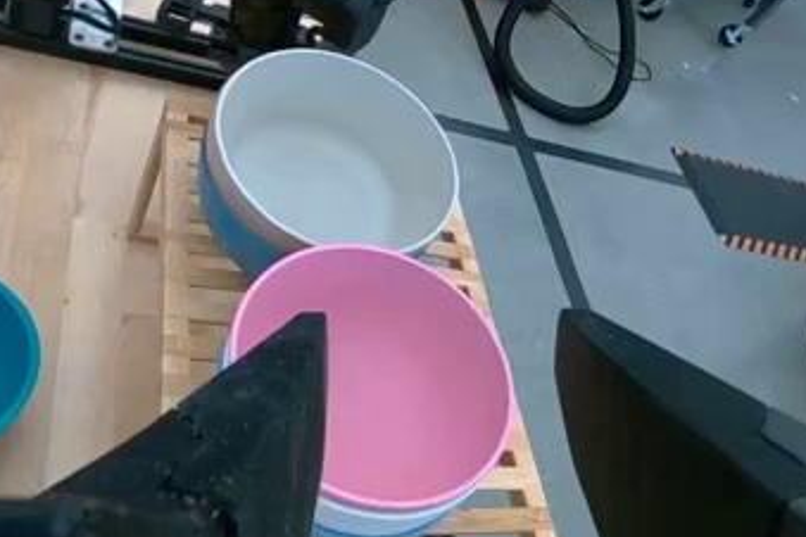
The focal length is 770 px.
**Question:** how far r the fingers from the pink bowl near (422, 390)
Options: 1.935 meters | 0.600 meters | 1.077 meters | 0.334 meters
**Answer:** 0.334 meters

